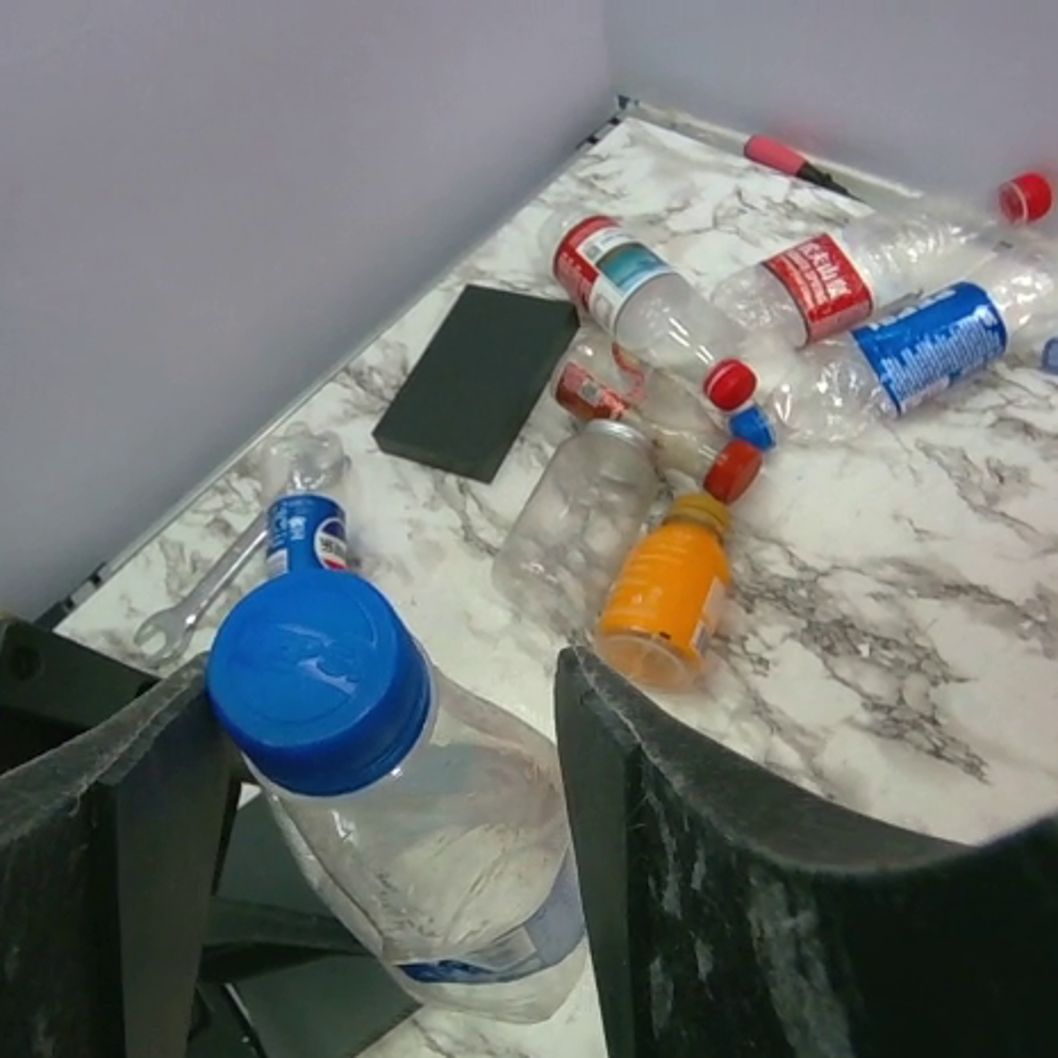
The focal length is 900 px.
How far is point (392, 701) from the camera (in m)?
0.125
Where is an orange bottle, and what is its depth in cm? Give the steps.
Pixel: (663, 608)
Endpoints: (623, 568), (719, 609)
Size in the image = sqrt((719 - 623)^2 + (609 - 568)^2) = 104 px
Actual size ≈ 5.9 cm
Depth = focal length * actual size / size in the image = 900 * 5.9 / 104 = 51.1 cm
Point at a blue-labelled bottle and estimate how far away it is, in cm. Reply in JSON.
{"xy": [415, 797], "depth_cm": 14.6}
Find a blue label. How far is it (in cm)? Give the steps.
Pixel: (936, 342)
Endpoints: (915, 305), (957, 381)
Size in the image = sqrt((957 - 915)^2 + (381 - 305)^2) = 87 px
Actual size ≈ 5.5 cm
Depth = focal length * actual size / size in the image = 900 * 5.5 / 87 = 56.9 cm
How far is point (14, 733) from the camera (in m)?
0.219
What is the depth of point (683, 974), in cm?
7.4
